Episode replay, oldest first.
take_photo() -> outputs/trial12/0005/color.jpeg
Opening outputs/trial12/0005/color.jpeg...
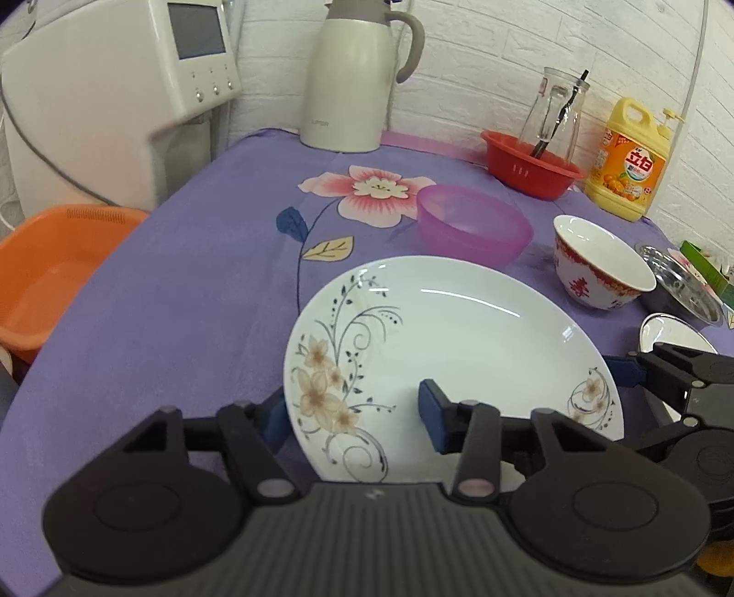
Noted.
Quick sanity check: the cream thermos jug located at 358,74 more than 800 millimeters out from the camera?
No
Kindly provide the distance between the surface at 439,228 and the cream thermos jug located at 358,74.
317 millimeters
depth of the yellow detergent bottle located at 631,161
469 millimeters
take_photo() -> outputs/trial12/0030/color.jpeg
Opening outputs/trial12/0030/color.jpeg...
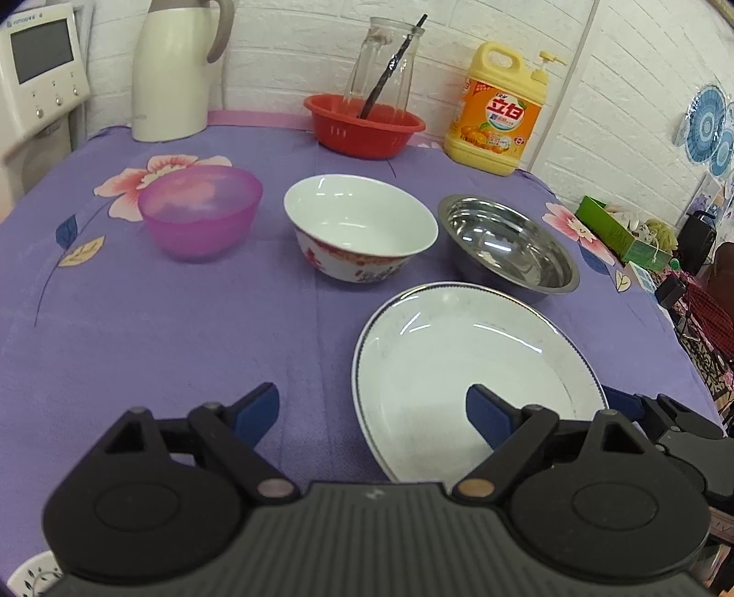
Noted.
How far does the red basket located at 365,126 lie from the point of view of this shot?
402 millimeters
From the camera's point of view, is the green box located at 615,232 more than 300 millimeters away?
Yes
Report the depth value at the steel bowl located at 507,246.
324 millimeters
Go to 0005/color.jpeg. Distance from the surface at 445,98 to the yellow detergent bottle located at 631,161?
374 millimeters
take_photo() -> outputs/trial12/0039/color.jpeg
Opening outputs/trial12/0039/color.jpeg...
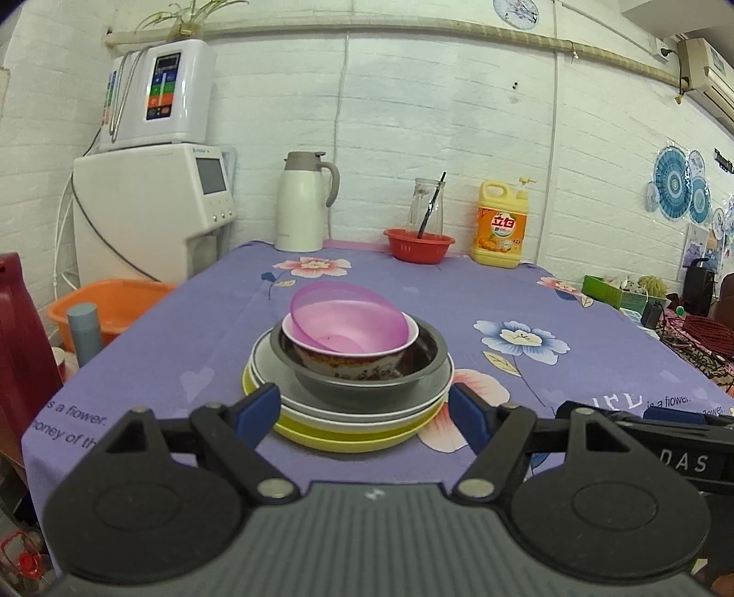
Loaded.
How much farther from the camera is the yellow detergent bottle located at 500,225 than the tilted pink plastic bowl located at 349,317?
564 millimeters
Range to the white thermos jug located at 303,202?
801 millimeters
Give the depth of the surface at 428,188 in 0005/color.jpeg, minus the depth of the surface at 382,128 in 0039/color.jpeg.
-592 millimeters
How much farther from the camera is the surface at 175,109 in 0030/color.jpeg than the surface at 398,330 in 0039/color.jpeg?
75 millimeters
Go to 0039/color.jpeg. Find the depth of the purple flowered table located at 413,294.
600 millimeters
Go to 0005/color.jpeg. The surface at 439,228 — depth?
239 millimeters
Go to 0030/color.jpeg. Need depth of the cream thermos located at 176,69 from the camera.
324 millimeters
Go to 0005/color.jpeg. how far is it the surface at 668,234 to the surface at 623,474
1001 millimeters
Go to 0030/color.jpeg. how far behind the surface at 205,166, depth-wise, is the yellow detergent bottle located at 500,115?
235 millimeters
